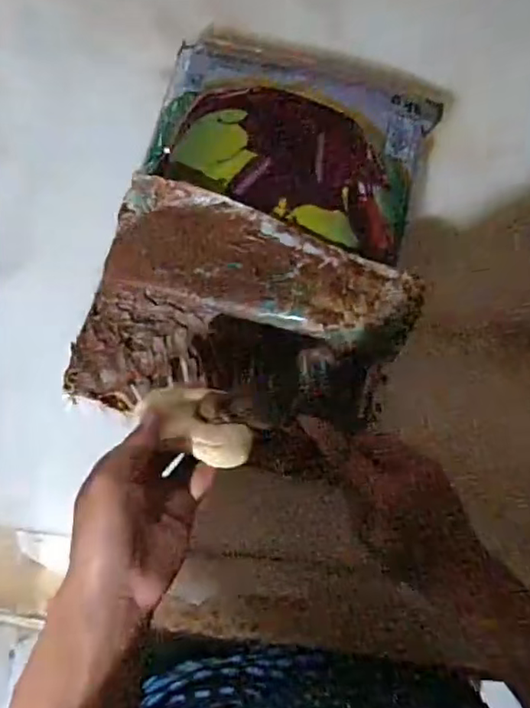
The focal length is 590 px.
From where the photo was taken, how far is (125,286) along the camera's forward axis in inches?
20.02

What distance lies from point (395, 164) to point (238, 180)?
0.141 m

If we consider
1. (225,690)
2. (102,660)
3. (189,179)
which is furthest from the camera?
(189,179)

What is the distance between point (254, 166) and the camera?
0.516 m

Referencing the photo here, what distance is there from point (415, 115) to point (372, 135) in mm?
53

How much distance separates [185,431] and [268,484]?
5.08 inches

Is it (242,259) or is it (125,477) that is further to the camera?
(242,259)

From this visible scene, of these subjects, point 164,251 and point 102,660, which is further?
point 164,251

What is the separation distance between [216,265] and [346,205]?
12.6cm

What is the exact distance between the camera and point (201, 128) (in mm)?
517

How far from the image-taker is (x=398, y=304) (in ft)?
1.559

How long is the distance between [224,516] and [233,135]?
1.095 feet

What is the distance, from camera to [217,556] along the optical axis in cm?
50.2

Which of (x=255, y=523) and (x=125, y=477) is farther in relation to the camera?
(x=255, y=523)

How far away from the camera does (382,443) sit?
0.498 m

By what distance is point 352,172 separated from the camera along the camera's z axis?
1.694 ft

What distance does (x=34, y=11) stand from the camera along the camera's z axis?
58.6 centimetres

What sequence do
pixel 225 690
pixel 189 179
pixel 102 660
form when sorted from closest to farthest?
pixel 102 660
pixel 225 690
pixel 189 179

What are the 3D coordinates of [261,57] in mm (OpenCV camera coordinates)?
(-3, -286, 551)

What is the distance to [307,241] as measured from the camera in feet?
1.635

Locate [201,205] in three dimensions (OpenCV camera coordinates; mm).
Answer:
(-55, -128, 500)

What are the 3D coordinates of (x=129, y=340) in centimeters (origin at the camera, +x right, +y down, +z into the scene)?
(-11.9, -1.2, 51.0)

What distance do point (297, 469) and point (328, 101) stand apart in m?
0.327
